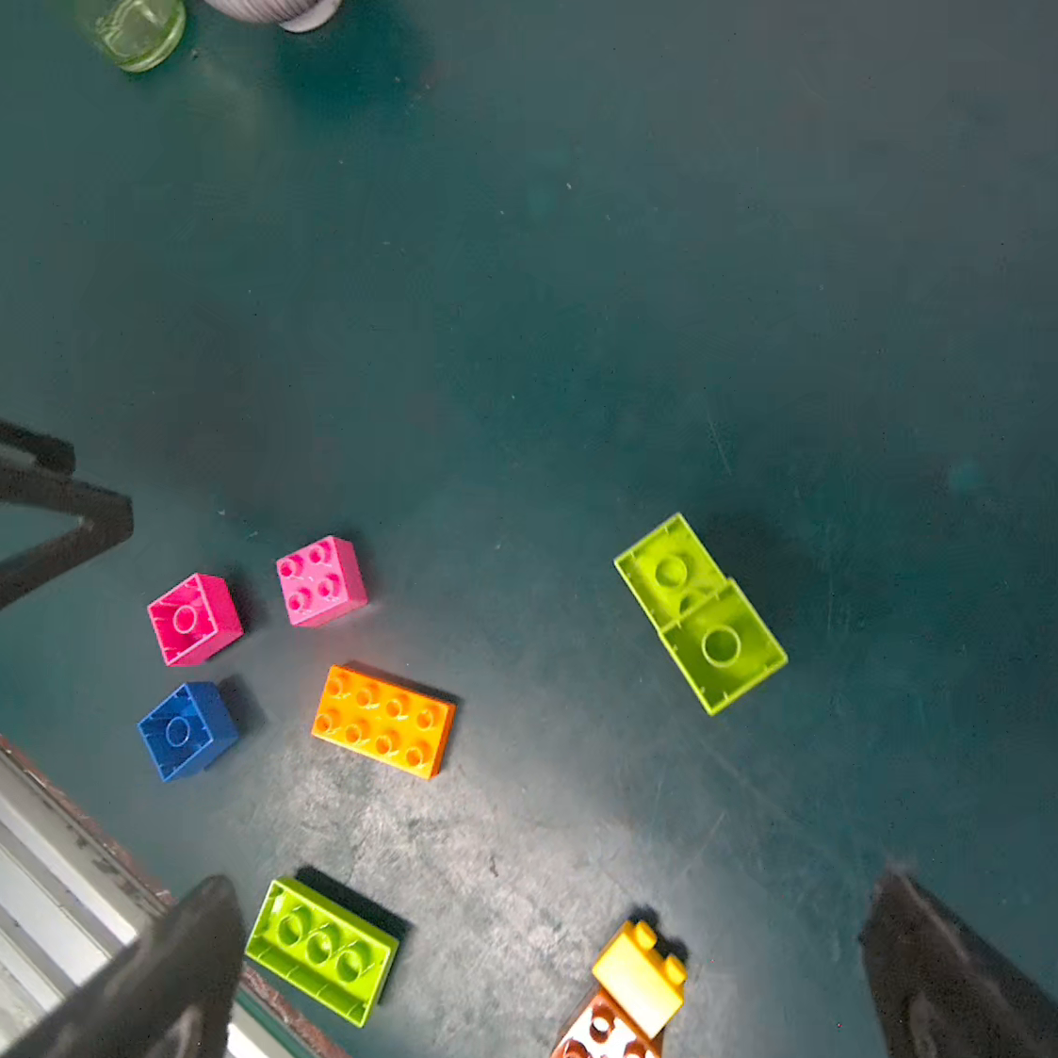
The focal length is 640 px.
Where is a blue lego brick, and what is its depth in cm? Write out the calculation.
Position in the image: (189, 732)
Endpoints: (147, 749), (227, 710)
Size in pixels = √((227 − 147)² + (749 − 710)²) = 89 px
Physical size ≈ 4.2 cm
Depth = focal length × physical size / size in pixels = 640 × 4.2 / 89 = 30.2 cm
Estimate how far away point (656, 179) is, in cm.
32.2
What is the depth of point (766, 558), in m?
0.277
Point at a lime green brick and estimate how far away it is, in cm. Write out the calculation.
Position in the image: (667, 567)
Endpoints: (644, 537), (694, 607)
Size in pixels = √((694 − 644)² + (607 − 537)²) = 86 px
Physical size ≈ 3.2 cm
Depth = focal length × physical size / size in pixels = 640 × 3.2 / 86 = 23.8 cm
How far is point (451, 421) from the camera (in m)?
0.325
